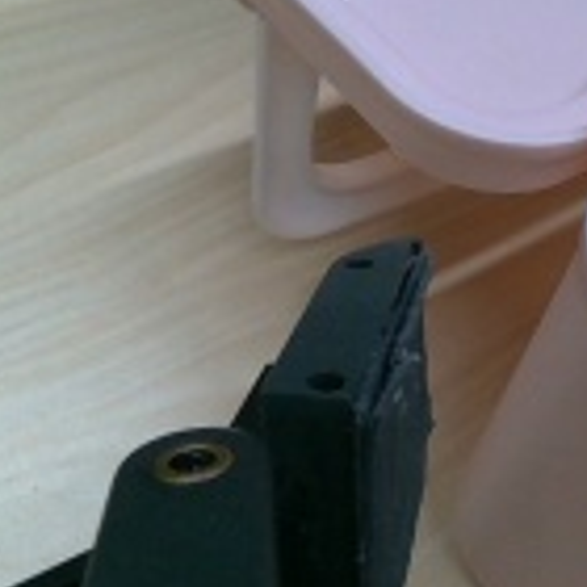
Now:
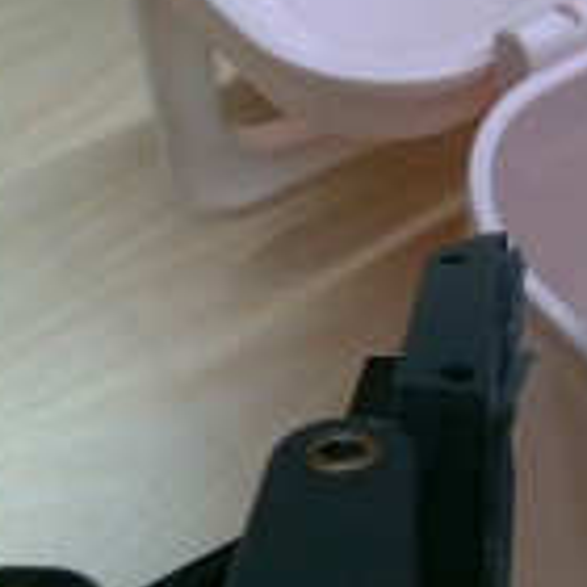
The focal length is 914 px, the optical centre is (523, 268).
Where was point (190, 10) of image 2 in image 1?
[329, 63]
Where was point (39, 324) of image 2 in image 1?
[116, 331]
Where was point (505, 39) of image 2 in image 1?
out of view
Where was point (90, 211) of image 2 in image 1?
[166, 229]
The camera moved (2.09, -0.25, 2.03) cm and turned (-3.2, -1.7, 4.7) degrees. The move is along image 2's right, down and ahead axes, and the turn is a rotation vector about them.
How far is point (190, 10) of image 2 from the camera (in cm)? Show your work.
In image 1: (329, 63)
Lens distortion: small
Corrected for the turn = (329, 63) rotated by (3.2, 1.7, -4.7) degrees = (336, 26)
Disparity in x = 336 - 190 = 146 px
Pixels from centre = 336 - 523 = -187 px
Depth = (focal length · move right - pixels from centre · move ahead) / disparity = (914 · 2.09 - (-187) · 2.03) / 146 = (1910.26 - (-379.61)) / 146 = 2289.87 / 146 = 15.7 cm
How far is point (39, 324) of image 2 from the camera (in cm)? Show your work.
In image 1: (116, 331)
Lens distortion: small
Corrected for the turn = (116, 331) rotated by (3.2, 1.7, -4.7) degrees = (154, 311)
Disparity in x = 154 - 39 = 115 px
Pixels from centre = 154 - 523 = -369 px
Depth = (focal length · move right - pixels from centre · move ahead) / disparity = (914 · 2.09 - (-369) · 2.03) / 115 = (1910.26 - (-749.07)) / 115 = 2659.33 / 115 = 23.1 cm
